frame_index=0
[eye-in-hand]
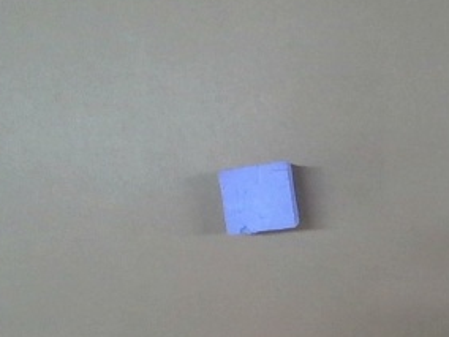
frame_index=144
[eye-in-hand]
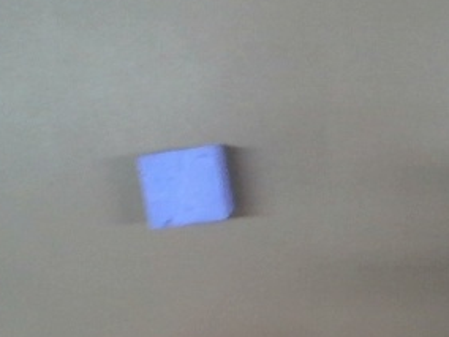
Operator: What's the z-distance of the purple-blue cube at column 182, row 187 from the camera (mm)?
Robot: about 480 millimetres
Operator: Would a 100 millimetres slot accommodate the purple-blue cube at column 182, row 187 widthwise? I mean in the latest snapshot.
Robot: yep
